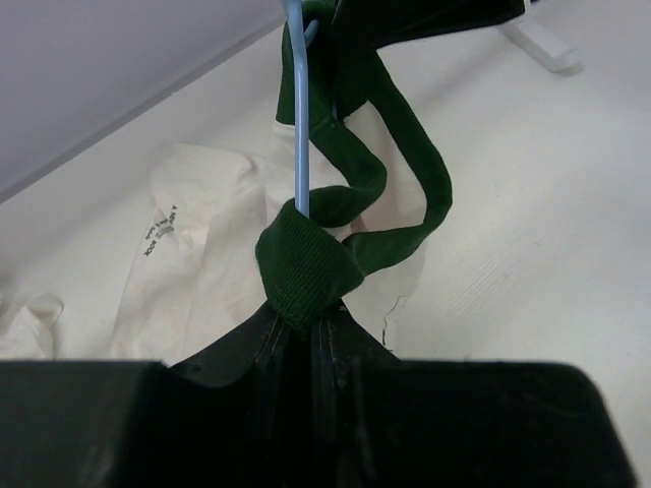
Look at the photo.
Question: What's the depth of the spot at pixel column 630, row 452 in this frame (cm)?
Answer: Around 35.0 centimetres.

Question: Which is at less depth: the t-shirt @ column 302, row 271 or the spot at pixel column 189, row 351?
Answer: The t-shirt @ column 302, row 271.

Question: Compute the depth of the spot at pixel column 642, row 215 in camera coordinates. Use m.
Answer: I'd say 0.431 metres.

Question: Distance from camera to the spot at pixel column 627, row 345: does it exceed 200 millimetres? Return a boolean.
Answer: true

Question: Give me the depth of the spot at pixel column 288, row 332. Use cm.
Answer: 10.1 centimetres or so.

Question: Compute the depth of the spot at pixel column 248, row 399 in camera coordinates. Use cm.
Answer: I'd say 6.1 centimetres.

